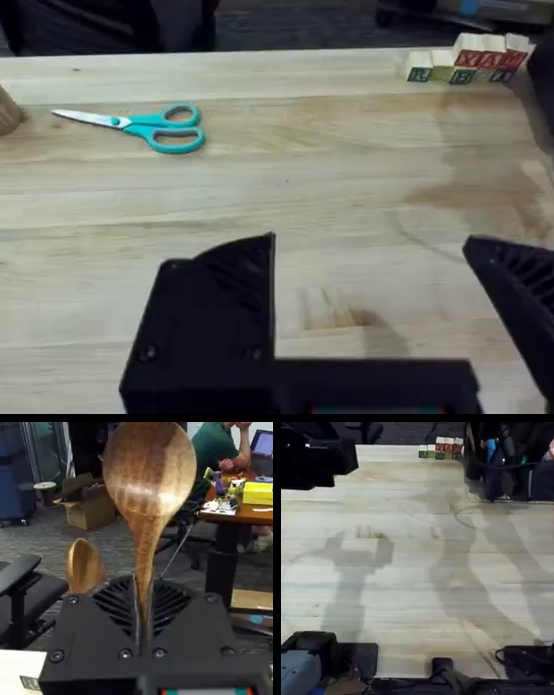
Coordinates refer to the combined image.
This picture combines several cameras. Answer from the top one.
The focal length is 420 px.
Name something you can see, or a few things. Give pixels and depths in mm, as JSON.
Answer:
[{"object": "far-edge blocks", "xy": [467, 62], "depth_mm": 578}]

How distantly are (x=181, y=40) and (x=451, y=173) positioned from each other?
0.805 meters

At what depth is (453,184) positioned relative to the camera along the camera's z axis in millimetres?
541

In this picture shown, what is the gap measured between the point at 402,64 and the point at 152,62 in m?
0.366

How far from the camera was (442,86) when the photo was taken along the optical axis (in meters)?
0.609

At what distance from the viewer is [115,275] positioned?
477 millimetres

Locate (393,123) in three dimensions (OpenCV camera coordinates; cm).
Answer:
(15.9, -11.5, 57.9)

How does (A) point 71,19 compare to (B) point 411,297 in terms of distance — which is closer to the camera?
(B) point 411,297

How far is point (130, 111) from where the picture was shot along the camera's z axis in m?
0.574

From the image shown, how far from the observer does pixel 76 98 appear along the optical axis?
0.581m

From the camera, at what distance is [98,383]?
16.86 inches

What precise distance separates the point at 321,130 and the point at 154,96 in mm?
237

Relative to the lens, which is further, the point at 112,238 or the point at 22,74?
the point at 22,74

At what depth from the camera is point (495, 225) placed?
1.696 feet

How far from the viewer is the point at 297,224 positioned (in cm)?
51.0

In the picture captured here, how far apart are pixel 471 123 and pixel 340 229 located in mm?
250

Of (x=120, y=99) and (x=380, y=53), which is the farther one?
(x=380, y=53)

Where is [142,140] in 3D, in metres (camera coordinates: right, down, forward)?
(-0.177, -0.089, 0.555)
